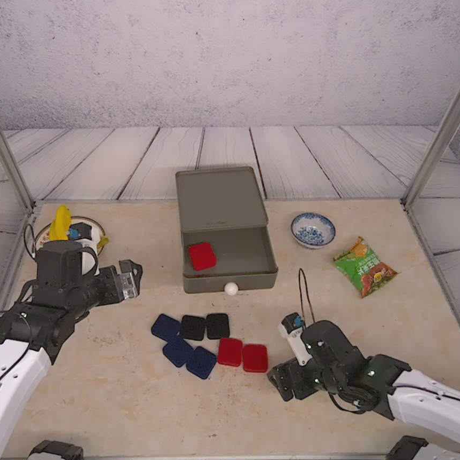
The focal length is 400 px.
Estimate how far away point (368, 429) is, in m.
0.818
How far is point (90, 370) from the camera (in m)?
0.904
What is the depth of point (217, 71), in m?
0.971
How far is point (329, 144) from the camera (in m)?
1.124
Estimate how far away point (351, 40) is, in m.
0.911
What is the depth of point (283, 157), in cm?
115.8
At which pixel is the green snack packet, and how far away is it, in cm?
(361, 264), 101.2 cm
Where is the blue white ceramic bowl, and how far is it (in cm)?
(314, 231), 113.8 cm
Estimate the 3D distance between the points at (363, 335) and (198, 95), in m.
0.708
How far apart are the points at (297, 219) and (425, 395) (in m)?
0.643
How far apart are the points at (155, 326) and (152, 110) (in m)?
0.549
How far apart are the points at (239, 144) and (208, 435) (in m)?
0.724
